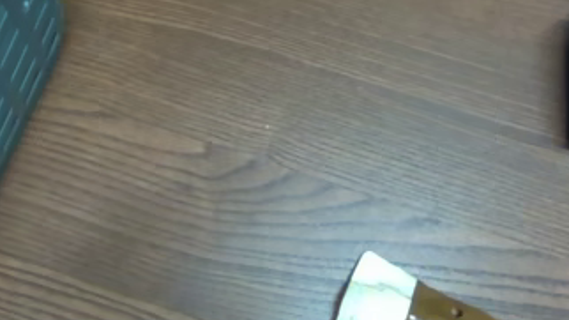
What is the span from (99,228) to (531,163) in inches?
13.17

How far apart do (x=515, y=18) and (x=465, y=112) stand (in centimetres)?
10.2

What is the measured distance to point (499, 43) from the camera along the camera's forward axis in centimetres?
48.3

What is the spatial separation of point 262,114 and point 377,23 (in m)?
0.126

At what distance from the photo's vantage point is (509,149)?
46.0cm

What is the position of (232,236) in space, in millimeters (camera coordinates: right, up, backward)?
(-38, -55, -422)

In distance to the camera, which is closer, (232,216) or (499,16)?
(232,216)

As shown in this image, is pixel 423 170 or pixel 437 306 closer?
pixel 437 306

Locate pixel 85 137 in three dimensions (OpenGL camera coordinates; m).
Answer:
(-0.150, 0.017, -0.428)

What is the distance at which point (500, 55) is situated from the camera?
1.577 ft

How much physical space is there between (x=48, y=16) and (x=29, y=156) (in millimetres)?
111

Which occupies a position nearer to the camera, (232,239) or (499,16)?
(232,239)

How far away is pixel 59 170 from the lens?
42.0 cm

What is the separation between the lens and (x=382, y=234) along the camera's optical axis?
433 millimetres

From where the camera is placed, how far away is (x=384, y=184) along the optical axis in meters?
0.443

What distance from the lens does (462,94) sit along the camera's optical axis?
46.8cm

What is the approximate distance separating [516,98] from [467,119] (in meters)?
0.048

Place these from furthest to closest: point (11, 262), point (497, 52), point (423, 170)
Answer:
point (497, 52) > point (423, 170) > point (11, 262)

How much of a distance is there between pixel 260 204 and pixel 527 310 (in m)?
0.211

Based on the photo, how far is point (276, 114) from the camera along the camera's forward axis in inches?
17.64

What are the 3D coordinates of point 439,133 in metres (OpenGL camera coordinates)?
(0.122, 0.021, -0.458)

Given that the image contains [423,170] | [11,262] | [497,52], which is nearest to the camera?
[11,262]

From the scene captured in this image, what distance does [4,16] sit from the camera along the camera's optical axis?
0.303 meters
